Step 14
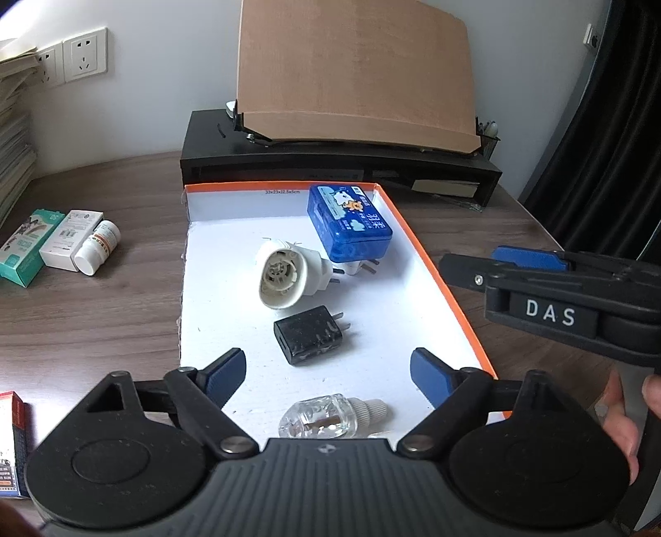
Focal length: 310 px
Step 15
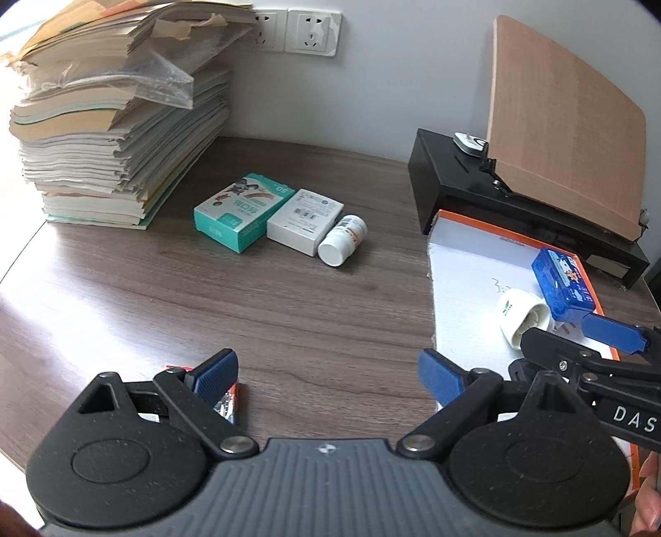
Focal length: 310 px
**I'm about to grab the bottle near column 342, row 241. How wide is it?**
1.3 inches

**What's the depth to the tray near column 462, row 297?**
12.5 inches

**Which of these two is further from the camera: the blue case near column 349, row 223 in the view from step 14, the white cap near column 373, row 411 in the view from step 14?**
The blue case

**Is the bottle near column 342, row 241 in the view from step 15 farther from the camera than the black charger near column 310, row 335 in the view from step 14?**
Yep

